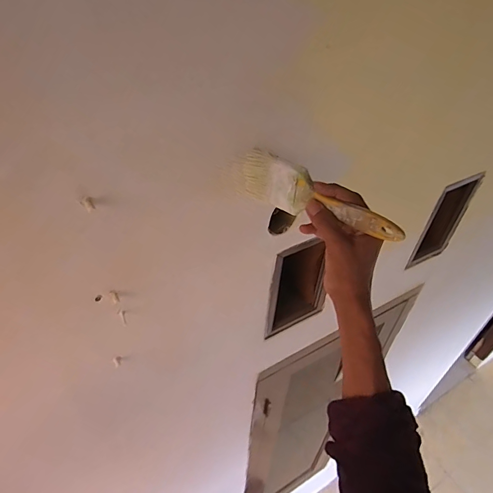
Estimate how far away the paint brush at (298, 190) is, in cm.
43.0
